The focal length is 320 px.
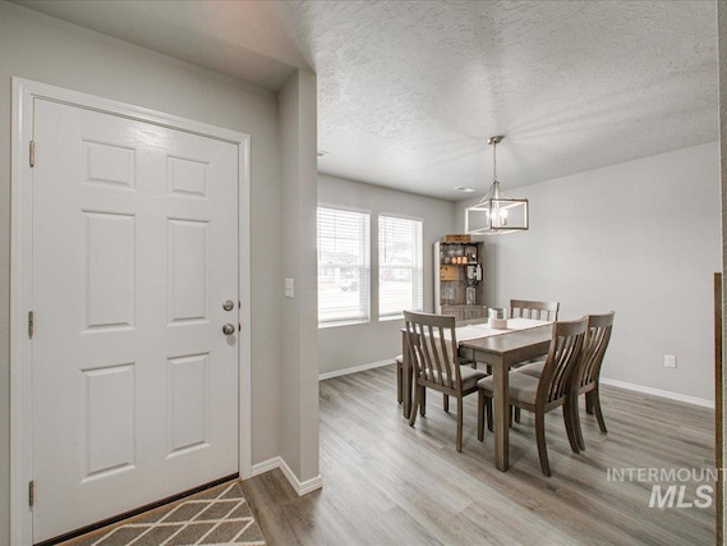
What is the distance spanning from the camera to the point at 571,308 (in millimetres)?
4058

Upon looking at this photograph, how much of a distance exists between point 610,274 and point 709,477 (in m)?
2.25

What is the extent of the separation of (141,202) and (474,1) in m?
1.90

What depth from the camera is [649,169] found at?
347 cm

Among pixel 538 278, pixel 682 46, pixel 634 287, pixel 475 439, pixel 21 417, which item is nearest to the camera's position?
pixel 21 417

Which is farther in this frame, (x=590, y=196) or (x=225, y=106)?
(x=590, y=196)

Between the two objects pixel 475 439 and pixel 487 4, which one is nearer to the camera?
pixel 487 4

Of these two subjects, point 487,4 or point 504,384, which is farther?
point 504,384

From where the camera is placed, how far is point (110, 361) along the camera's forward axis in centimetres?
159

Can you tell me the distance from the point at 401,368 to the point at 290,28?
103 inches

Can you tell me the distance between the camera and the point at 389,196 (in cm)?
457

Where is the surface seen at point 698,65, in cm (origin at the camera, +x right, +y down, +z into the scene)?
(195, -121, 192)

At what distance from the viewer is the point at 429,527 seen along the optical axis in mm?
1610

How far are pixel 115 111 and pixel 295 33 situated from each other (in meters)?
1.00

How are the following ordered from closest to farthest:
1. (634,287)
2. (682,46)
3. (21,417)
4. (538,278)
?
1. (21,417)
2. (682,46)
3. (634,287)
4. (538,278)

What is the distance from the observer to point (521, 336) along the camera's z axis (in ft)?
8.49

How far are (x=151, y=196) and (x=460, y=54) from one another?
6.16 feet

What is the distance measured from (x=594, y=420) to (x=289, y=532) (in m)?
2.68

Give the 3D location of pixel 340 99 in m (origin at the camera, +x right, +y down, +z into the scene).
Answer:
(-0.17, -1.22, 2.24)

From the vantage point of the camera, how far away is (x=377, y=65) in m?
1.88

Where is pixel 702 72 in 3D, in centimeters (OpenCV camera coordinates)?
(204, -121, 198)

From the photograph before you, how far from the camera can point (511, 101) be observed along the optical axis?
230 centimetres

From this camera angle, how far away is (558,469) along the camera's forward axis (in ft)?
6.83
